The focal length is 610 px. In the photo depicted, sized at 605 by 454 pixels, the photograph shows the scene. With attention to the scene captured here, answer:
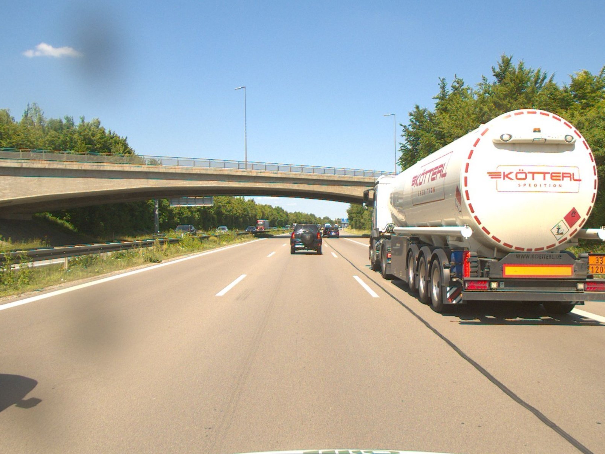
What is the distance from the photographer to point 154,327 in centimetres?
945

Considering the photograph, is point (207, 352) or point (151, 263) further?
point (151, 263)

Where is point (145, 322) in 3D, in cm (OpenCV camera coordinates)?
(-251, 145, 982)

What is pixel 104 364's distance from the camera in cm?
695

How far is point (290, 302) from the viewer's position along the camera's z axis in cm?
1249

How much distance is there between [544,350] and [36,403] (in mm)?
5968

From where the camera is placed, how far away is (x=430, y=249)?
1278cm

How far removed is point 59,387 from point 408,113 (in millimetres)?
66136

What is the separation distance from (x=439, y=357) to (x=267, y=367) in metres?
2.19

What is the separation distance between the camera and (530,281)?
8.69 m

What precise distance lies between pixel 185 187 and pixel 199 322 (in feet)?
207

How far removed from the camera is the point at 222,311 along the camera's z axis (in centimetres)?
1116

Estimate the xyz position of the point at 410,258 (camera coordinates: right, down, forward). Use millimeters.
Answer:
(2530, 706, 14197)

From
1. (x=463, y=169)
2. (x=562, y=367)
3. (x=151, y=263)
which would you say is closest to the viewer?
(x=562, y=367)

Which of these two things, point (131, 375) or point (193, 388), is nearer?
point (193, 388)

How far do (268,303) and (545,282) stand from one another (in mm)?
5489

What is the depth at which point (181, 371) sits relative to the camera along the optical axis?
657 cm

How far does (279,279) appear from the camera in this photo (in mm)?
18047

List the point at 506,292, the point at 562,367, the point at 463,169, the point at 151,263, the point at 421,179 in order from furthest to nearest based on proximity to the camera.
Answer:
the point at 151,263
the point at 421,179
the point at 463,169
the point at 506,292
the point at 562,367

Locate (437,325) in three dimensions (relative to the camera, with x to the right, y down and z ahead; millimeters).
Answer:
(2156, 1502, 9720)

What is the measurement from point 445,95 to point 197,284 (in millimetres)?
49672

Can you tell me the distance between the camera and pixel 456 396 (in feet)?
18.6
